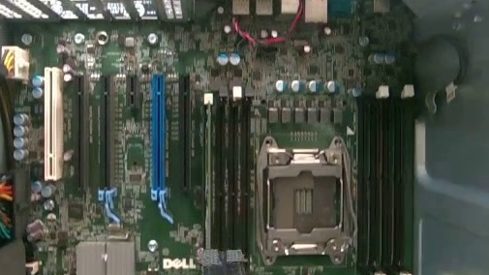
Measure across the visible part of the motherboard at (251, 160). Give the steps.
True span ≈ 31.8 cm
Opposite edges: (19, 163), (411, 158)
Span in pixels = √((411 − 19)² + (163 − 158)²) = 392 px
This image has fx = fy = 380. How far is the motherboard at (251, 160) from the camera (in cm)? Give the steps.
Distance = focal length × true span ÷ span in pixels = 380 × 31.8 ÷ 392 = 30.8 cm
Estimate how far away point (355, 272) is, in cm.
31.0
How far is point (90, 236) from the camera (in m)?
0.30
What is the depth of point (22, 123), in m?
0.30
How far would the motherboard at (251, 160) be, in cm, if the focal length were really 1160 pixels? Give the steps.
Distance = focal length × true span ÷ span in pixels = 1160 × 31.8 ÷ 392 = 94.1 cm
